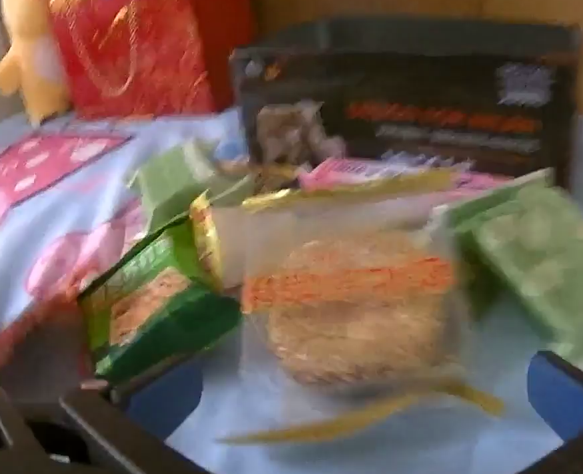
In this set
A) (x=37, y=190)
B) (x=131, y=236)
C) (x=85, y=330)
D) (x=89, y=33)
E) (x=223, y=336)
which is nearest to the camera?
(x=223, y=336)

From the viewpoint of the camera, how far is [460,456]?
0.119 meters

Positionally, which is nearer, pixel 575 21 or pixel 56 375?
pixel 56 375

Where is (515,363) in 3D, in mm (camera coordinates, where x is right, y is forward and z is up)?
(69, 142, -40)

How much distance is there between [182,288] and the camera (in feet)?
0.585

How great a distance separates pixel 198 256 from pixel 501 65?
0.145 metres

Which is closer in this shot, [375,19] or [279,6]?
[375,19]

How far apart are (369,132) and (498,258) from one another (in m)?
0.096

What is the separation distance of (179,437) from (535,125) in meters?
0.180

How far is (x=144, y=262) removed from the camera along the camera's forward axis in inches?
8.00

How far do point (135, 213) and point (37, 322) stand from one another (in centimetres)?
9.6

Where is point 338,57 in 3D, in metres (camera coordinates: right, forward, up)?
(0.020, 0.216, 0.082)

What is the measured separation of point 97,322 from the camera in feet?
0.649

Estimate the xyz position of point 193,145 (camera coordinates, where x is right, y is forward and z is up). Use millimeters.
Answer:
(-55, 270, 50)

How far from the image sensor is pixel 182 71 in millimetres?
436

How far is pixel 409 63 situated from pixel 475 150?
4.8 cm

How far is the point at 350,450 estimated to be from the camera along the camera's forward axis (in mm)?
129

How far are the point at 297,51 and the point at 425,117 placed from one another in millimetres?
70

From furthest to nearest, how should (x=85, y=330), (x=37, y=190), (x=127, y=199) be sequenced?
(x=37, y=190)
(x=127, y=199)
(x=85, y=330)

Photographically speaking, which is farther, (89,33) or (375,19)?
(89,33)

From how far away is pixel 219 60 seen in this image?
0.445 meters

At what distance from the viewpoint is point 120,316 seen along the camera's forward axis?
0.189m

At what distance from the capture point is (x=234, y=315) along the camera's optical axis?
0.582 ft
